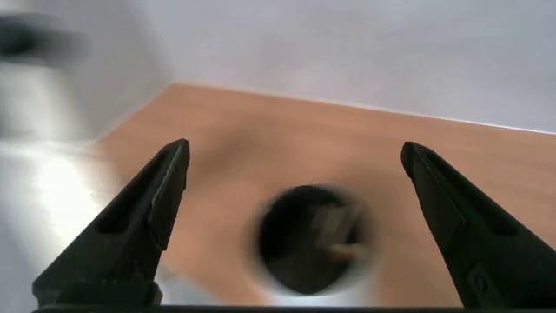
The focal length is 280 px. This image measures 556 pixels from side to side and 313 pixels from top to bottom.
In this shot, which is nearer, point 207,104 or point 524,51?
point 524,51

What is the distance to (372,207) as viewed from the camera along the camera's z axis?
1.825 feet

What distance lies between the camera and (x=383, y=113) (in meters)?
0.72

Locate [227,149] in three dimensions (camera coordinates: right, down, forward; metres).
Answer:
(-0.142, -0.019, 0.807)

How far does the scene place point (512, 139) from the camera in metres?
0.57

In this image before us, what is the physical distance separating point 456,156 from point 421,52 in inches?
8.83

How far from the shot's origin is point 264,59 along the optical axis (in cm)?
78.7

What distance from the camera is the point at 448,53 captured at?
53.4 centimetres

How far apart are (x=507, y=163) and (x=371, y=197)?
0.904 feet

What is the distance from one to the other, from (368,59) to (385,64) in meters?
0.04

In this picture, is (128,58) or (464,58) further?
(128,58)

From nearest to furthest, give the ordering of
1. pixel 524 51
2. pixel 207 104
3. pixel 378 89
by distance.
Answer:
pixel 524 51 → pixel 378 89 → pixel 207 104

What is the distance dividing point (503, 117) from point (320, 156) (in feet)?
1.24

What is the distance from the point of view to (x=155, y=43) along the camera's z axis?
39.81 inches

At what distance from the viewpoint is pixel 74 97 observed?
2.998 ft

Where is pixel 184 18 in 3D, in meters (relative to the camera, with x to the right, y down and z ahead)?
(-0.276, -0.409, 0.843)

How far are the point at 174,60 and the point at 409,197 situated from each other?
893 mm

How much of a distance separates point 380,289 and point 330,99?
1.582 feet

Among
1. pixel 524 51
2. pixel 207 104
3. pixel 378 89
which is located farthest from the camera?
pixel 207 104

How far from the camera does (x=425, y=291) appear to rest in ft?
1.41

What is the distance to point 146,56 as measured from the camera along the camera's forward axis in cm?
106.1

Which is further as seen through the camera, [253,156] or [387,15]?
[253,156]

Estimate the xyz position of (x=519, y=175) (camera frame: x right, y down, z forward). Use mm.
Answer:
(457, 37, 533)
